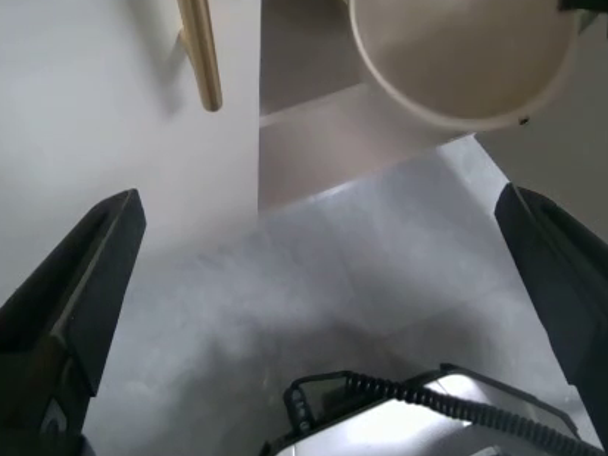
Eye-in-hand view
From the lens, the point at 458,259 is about 0.84 metres away.
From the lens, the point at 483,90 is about 0.34 metres away.
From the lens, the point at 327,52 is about 0.44 metres away.
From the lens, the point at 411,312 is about 0.81 metres away.
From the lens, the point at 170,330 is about 0.74 metres away.
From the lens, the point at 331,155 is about 0.71 metres away.
